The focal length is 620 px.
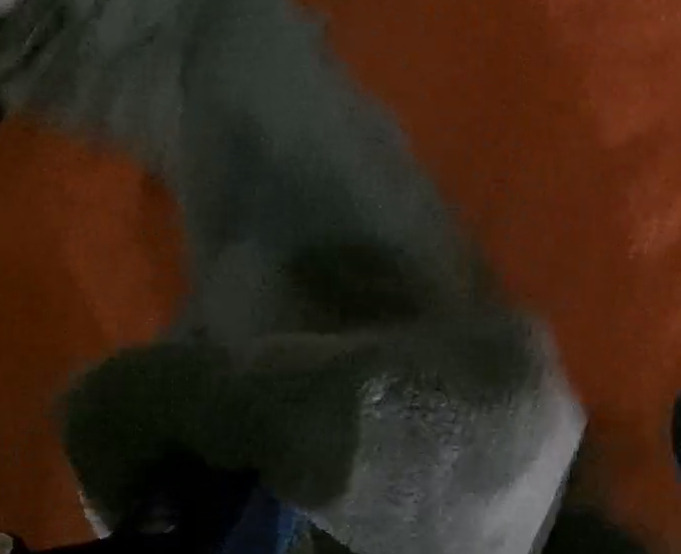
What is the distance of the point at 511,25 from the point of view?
1.049ft

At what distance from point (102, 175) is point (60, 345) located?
5.19 inches

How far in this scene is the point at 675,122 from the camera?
250 millimetres

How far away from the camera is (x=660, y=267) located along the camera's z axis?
0.231 meters

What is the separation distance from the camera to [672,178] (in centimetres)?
24.2

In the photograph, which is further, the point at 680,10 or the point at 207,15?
the point at 207,15

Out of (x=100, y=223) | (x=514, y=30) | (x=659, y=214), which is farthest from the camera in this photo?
(x=100, y=223)

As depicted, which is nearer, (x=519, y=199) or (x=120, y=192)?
(x=519, y=199)

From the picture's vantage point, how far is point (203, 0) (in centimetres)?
35.2

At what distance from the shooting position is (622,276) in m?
0.238

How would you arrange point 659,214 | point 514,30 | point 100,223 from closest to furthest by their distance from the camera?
1. point 659,214
2. point 514,30
3. point 100,223

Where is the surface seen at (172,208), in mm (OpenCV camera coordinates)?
(-111, -42, 390)

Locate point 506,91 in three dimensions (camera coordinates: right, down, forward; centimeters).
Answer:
(8.5, -9.7, 30.3)

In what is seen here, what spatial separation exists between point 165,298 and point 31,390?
0.472 feet

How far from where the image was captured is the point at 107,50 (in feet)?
1.356

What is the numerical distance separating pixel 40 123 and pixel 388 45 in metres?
0.382

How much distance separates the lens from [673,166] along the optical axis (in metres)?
0.243

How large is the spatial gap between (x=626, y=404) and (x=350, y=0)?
1.039 feet

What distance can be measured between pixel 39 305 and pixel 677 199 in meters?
0.427

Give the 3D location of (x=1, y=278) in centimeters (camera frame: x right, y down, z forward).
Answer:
(-29.7, 0.7, 47.5)

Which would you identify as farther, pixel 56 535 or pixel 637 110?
pixel 56 535

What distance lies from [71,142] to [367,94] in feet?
0.964

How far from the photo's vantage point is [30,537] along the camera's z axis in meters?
0.355
